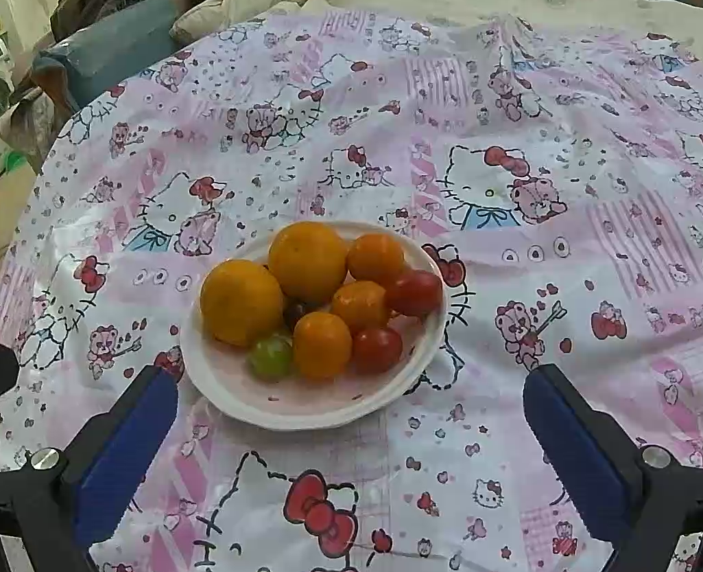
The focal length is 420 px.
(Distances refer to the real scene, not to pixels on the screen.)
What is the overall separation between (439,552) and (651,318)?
0.217m

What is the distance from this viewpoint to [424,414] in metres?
0.257

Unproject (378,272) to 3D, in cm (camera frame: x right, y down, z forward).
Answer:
(2.0, -1.0, 31.2)

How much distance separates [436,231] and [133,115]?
455 millimetres

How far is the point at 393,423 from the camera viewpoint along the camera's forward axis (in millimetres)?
253

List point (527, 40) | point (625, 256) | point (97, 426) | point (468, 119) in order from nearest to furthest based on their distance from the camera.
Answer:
point (97, 426) < point (625, 256) < point (468, 119) < point (527, 40)

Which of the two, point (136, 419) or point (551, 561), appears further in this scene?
point (551, 561)

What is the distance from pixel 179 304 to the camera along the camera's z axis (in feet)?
1.113

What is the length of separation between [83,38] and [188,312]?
491 mm

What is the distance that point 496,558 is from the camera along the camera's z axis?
178mm

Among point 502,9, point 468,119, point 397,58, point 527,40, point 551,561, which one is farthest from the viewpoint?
point 502,9

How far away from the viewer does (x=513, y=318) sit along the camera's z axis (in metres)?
0.281

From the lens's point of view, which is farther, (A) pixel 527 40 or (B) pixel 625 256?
(A) pixel 527 40

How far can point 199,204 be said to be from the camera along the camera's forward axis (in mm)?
421

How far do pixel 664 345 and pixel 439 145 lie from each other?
31.6 cm

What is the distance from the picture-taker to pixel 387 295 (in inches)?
11.55

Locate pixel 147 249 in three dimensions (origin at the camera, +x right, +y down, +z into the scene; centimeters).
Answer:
(-19.9, -3.3, 37.8)

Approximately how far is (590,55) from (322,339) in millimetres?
651

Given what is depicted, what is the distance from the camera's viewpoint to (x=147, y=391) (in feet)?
0.322

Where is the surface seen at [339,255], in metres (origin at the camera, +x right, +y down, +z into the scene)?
(-0.009, -0.023, 0.322)

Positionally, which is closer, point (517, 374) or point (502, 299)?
point (517, 374)

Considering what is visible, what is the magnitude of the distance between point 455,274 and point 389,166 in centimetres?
16.7

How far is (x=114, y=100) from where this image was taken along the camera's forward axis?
1.609ft
